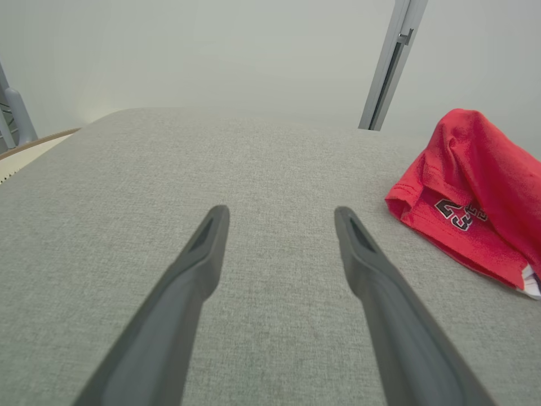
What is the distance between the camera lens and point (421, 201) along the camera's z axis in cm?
25.5

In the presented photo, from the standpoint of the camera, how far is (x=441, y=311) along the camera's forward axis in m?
0.19

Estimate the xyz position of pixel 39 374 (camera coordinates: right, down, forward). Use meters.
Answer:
(-0.128, 0.095, 0.157)

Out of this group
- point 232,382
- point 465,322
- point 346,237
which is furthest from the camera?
point 465,322

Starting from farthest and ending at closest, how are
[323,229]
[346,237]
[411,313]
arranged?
[323,229] → [346,237] → [411,313]

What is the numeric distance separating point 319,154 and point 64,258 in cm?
27.6

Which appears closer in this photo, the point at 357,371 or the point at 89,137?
the point at 357,371

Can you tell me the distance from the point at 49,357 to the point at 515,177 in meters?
0.34

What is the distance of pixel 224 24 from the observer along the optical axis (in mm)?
634

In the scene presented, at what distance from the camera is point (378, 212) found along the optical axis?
0.26m

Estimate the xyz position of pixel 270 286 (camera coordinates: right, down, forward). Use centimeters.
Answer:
(0.0, 6.0, 20.0)

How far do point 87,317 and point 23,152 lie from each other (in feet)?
2.64

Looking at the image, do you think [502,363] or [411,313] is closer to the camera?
[411,313]

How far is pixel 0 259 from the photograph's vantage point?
0.694 feet

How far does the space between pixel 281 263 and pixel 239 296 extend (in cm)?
4.0

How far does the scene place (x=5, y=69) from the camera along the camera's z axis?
76.9cm

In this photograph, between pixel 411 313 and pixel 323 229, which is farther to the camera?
pixel 323 229

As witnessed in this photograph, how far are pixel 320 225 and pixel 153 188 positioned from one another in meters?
0.17

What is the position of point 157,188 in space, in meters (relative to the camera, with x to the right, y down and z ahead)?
(-0.110, -0.015, 0.278)

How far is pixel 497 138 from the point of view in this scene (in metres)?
0.21

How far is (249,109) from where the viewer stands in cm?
74.6

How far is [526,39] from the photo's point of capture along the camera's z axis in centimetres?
56.0
